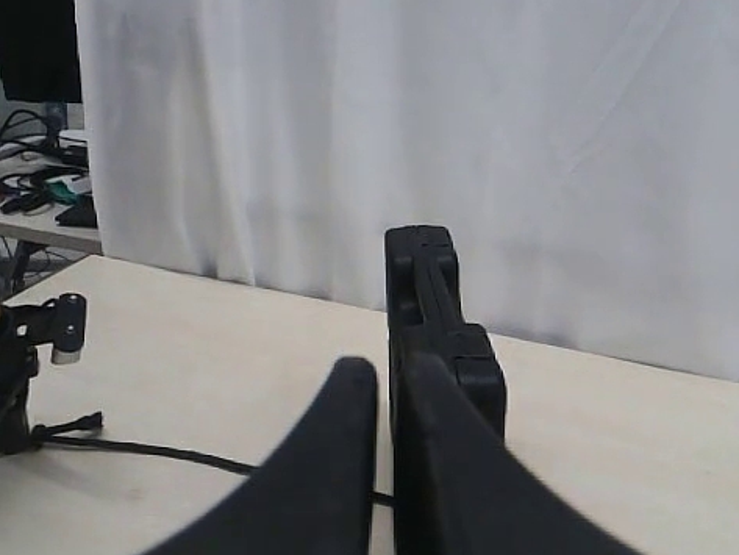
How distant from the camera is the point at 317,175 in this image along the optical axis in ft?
3.092

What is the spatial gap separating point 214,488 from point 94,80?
578mm

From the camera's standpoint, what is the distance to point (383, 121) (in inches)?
34.40

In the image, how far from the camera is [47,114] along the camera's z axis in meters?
1.625

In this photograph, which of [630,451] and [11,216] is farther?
[11,216]

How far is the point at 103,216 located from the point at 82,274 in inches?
3.45

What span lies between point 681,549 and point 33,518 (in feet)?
1.754

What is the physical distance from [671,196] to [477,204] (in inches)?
8.05

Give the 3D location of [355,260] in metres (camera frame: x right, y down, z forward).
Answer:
(-0.018, -0.022, 0.979)

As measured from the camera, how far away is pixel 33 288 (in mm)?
1063

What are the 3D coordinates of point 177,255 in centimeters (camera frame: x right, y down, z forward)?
(-27.0, -3.1, 108.3)

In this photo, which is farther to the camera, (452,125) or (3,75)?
(3,75)

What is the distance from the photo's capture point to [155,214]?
106.4 centimetres

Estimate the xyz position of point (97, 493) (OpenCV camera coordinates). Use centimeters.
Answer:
(-24.0, 19.0, 69.7)

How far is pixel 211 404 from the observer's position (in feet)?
2.681

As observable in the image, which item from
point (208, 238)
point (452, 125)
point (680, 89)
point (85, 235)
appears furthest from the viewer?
point (85, 235)

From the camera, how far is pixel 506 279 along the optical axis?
2.973 feet

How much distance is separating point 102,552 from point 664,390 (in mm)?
575

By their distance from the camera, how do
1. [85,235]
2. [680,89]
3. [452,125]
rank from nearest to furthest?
[680,89] → [452,125] → [85,235]

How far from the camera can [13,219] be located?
135.1cm

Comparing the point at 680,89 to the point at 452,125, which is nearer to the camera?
the point at 680,89

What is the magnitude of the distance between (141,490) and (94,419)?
0.399ft

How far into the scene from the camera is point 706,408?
0.807 m
